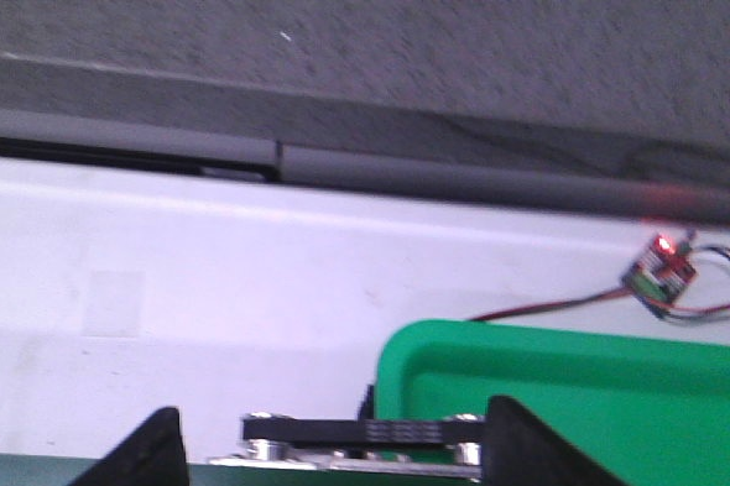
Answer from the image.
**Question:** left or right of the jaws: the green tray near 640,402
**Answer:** Right

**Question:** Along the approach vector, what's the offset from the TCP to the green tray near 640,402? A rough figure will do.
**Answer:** Around 21 centimetres

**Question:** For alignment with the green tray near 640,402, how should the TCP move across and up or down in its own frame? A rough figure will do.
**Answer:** 17 centimetres right, then 12 centimetres down

